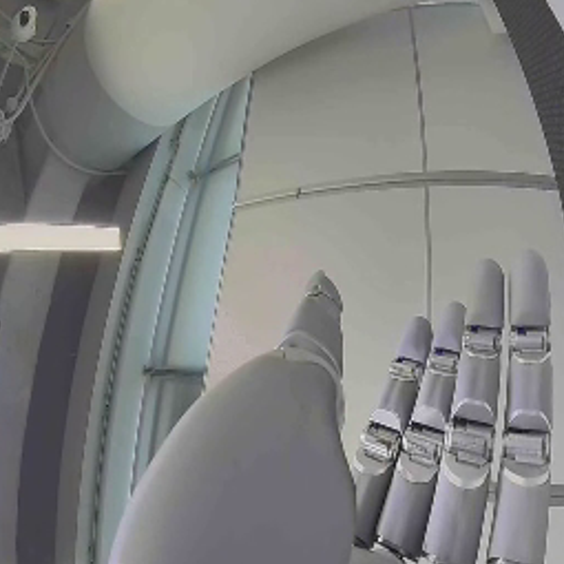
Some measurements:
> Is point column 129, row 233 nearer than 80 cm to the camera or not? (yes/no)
no
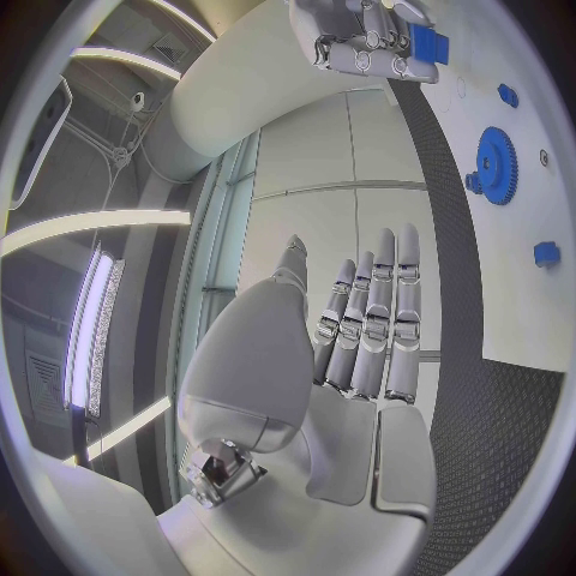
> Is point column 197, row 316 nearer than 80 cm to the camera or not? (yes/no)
no
